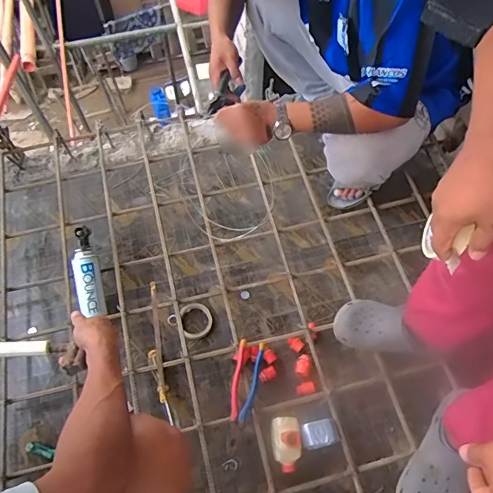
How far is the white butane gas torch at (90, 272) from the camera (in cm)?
109.0
